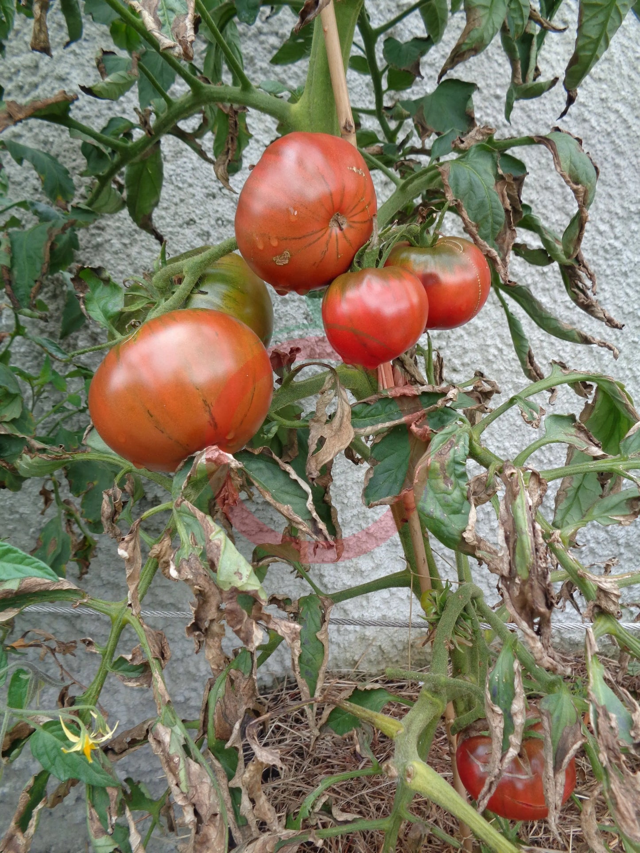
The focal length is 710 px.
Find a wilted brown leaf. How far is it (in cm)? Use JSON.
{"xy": [328, 428], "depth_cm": 35.4}
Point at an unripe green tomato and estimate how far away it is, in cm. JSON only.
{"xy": [235, 294], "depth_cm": 37.7}
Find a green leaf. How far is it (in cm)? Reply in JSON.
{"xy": [444, 485], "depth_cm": 30.0}
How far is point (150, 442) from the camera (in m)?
0.32
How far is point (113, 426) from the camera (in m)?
0.32
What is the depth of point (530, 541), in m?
0.28
